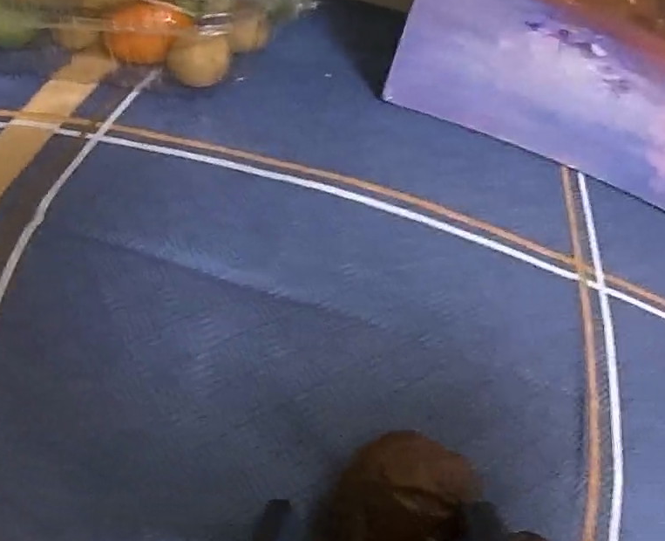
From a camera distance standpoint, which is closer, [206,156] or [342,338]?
[342,338]

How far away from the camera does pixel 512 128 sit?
0.23 m

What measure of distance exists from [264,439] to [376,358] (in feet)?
0.13

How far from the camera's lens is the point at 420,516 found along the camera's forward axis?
0.348 feet

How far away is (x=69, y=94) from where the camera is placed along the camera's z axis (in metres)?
0.20

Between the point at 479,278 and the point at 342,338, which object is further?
the point at 479,278

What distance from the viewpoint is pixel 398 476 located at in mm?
111

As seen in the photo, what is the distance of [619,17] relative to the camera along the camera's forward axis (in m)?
0.18

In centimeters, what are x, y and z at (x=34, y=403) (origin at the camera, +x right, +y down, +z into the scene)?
(-8.2, 3.2, 12.7)

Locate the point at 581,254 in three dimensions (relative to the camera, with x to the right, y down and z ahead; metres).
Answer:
(0.099, -0.009, 0.199)

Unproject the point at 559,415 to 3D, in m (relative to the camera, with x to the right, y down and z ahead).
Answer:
(0.072, 0.044, 0.154)

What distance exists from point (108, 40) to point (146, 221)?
10.5 cm

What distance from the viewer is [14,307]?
0.14 metres

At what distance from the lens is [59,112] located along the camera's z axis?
7.63 inches

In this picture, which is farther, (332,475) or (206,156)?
(206,156)

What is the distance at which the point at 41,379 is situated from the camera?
13.1 centimetres

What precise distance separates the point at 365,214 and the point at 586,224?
0.10 metres

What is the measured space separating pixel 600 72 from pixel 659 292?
0.325ft

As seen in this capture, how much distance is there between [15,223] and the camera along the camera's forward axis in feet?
0.52

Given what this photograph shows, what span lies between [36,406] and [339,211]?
115 millimetres

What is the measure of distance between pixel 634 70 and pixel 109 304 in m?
0.22

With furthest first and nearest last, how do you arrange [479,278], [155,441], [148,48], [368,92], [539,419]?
1. [368,92]
2. [148,48]
3. [479,278]
4. [539,419]
5. [155,441]

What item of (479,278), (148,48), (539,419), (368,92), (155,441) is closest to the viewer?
(155,441)
